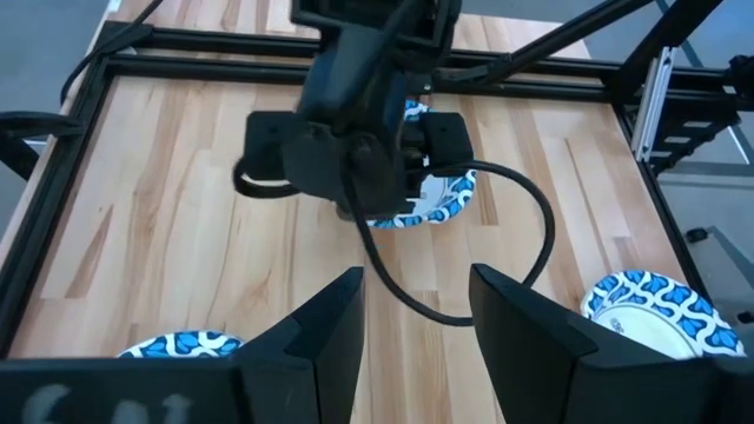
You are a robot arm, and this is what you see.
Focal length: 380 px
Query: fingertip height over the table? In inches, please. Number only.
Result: 11.6
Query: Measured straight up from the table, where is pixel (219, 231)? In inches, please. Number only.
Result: 0.0
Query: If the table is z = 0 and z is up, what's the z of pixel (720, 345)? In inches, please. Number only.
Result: 1.4
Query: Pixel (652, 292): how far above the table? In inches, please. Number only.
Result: 1.2
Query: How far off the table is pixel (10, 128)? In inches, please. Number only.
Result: 1.3
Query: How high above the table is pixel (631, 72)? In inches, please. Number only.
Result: 2.3
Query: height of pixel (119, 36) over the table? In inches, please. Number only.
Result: 0.8
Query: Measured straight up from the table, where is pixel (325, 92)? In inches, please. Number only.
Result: 10.8
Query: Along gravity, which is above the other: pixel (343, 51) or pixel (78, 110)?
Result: pixel (343, 51)
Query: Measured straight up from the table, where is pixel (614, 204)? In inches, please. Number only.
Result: 0.0
